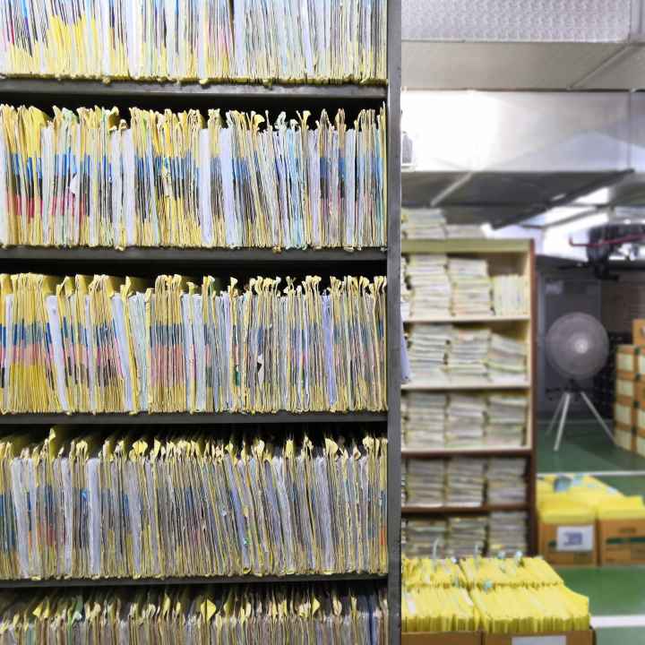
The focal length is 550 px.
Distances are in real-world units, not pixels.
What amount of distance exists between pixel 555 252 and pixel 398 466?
7.75 metres

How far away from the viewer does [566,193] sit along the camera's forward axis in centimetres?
512

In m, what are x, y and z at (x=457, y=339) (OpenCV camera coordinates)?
(0.91, 0.12, 3.72)

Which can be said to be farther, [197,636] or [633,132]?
[633,132]

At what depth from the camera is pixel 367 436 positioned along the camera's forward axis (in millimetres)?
1481

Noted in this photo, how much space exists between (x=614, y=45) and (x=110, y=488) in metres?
2.46

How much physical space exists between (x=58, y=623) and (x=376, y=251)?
129 centimetres

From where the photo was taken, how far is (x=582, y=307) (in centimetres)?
860

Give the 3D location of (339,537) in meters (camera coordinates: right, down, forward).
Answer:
(0.05, 0.57, 1.47)

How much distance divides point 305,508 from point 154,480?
40cm

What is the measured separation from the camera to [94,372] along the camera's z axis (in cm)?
144

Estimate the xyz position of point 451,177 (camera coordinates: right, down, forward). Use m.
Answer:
(1.03, -1.16, 4.44)

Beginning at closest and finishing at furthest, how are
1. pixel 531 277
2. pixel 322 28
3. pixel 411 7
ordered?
pixel 322 28
pixel 411 7
pixel 531 277

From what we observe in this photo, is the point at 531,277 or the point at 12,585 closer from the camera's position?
the point at 12,585

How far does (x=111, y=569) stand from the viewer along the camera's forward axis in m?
1.45

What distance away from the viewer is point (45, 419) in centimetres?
145

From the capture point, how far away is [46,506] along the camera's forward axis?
1.43 meters

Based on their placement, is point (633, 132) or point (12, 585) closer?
point (12, 585)

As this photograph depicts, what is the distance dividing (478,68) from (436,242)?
1.35 m

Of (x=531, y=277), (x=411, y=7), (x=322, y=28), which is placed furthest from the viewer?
(x=531, y=277)

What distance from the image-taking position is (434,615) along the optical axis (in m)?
2.31

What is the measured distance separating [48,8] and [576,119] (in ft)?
11.7

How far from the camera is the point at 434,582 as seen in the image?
2.58 m
